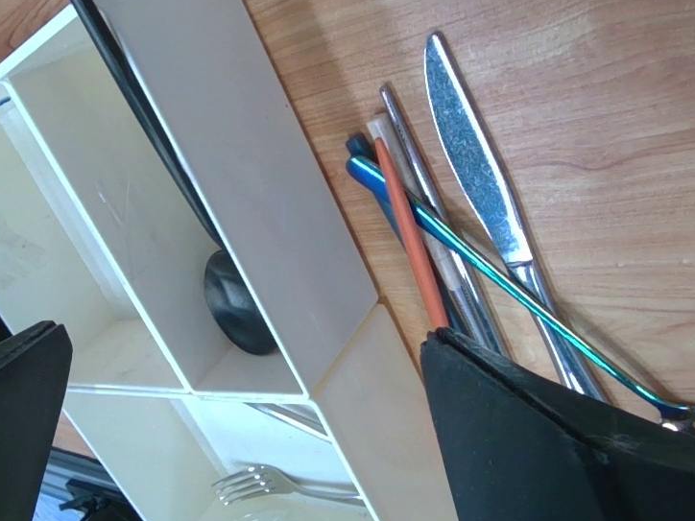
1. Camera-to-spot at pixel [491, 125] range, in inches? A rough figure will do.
9 inches.
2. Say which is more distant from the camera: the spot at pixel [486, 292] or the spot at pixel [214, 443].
The spot at pixel [214, 443].
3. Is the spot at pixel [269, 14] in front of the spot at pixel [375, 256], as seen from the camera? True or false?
True.
